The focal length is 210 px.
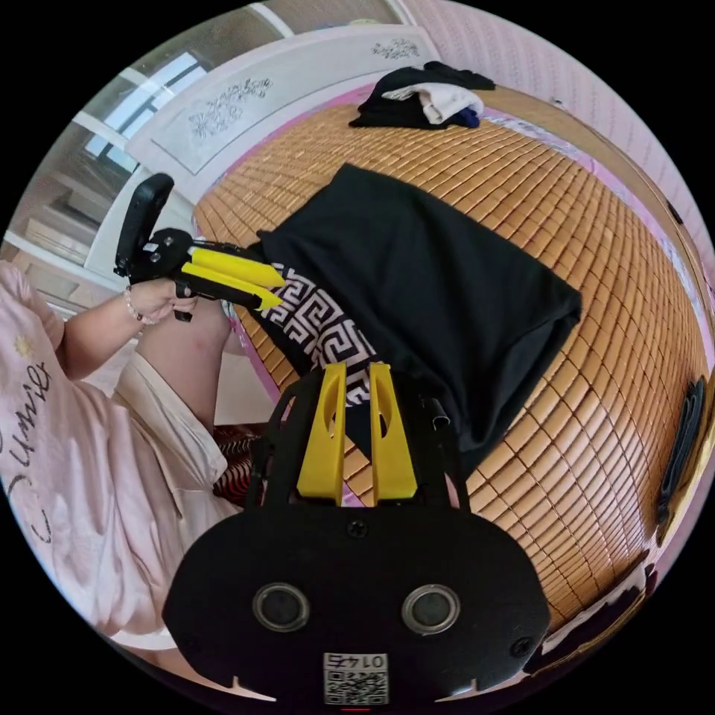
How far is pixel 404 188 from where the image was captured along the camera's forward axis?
260 millimetres

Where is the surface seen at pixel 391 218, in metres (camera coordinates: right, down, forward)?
(0.047, -0.208, 0.255)

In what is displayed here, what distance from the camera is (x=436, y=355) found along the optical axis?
0.209 m

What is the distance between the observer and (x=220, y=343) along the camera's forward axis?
1.300 ft

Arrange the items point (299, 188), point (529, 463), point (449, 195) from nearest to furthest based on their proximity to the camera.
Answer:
point (529, 463) < point (449, 195) < point (299, 188)

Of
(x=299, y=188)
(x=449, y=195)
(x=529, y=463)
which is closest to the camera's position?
(x=529, y=463)

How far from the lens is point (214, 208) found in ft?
1.608

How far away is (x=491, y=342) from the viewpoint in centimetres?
19.5

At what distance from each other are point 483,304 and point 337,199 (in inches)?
11.35

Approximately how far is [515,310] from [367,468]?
0.244 meters

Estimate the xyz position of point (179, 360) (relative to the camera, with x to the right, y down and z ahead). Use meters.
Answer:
(-0.328, -0.007, 0.299)

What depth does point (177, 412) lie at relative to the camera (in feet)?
0.856

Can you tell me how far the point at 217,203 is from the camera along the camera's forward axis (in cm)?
49.6

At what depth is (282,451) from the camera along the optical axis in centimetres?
6.9

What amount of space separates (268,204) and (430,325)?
1.472 ft

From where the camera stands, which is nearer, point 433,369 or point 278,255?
point 433,369

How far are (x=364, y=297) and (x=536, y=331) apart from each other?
20.4 centimetres

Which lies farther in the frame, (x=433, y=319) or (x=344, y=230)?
(x=344, y=230)

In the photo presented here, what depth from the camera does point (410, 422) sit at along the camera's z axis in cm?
8.1

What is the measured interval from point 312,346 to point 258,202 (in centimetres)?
44.2

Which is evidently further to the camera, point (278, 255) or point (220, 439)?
point (220, 439)

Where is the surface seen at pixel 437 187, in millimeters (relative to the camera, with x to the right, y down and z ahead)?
(127, -285, 251)

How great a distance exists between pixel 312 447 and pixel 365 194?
37.2 centimetres
